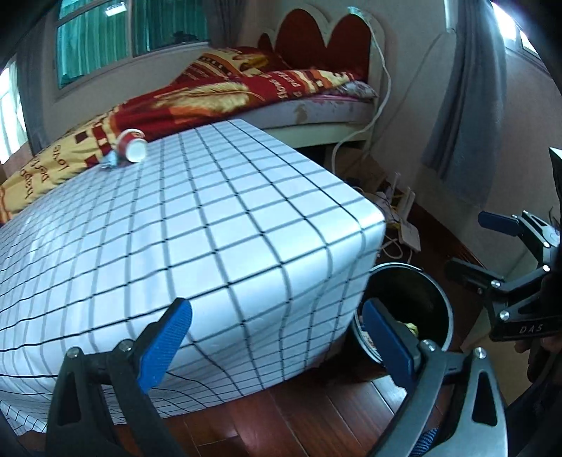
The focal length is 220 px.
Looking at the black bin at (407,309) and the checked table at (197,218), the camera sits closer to the checked table.
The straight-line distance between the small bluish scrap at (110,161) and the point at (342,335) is 60 cm.
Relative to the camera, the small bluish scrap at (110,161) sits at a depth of 35 cm.
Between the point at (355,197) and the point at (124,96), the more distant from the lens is the point at (124,96).
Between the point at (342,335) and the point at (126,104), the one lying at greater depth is the point at (126,104).
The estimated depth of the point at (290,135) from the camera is 75 cm.
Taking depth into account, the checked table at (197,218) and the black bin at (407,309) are 52 cm apart.
